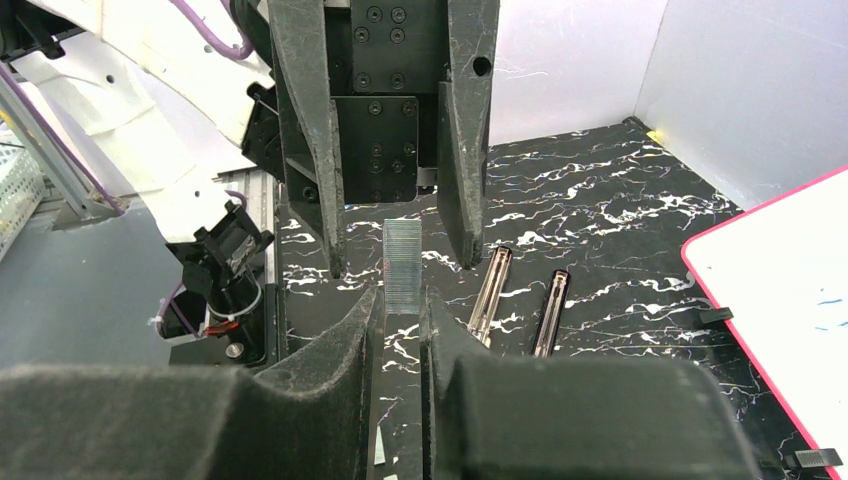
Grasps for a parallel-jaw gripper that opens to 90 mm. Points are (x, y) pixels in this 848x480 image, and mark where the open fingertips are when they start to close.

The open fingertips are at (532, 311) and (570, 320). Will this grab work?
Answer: Yes

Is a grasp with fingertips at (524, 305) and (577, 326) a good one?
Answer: Yes

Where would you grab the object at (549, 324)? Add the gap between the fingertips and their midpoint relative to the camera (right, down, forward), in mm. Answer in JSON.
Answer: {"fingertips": [[532, 312], [569, 323]], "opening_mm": 44, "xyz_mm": [153, 89, 526]}

